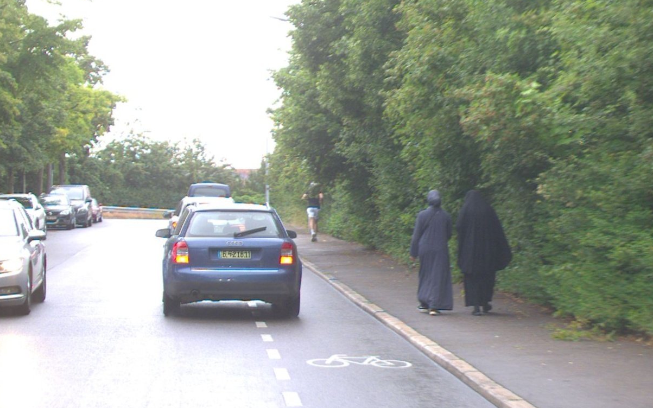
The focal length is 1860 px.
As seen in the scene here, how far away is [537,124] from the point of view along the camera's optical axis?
2094 cm

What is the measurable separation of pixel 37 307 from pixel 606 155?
308 inches

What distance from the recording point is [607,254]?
2044cm

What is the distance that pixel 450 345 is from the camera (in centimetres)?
1827

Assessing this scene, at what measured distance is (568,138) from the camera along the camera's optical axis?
21235 mm

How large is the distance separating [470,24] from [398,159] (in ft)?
37.0

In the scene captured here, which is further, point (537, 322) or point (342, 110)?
point (342, 110)

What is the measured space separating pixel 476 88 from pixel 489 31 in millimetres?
2989

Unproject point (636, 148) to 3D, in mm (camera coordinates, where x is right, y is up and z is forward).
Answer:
(3418, 602, 20423)

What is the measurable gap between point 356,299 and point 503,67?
4800 mm

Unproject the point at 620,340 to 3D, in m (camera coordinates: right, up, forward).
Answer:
(3.03, -1.40, 19.10)

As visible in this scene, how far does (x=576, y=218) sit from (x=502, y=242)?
962 millimetres

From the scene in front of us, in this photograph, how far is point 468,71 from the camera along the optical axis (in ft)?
79.7

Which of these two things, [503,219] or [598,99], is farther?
[503,219]

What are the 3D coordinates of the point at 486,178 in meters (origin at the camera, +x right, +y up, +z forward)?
(2.47, 0.40, 28.61)

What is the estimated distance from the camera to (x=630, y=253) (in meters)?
18.9

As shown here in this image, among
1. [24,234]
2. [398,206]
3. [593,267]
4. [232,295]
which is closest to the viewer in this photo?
[593,267]

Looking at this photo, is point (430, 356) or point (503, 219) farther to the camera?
point (503, 219)

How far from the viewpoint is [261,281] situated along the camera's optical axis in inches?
875

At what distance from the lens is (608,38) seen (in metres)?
19.8

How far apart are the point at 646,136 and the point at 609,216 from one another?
1013 millimetres

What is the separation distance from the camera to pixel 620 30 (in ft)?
64.4

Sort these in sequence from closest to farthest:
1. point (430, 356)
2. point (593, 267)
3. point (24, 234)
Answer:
point (430, 356) → point (593, 267) → point (24, 234)
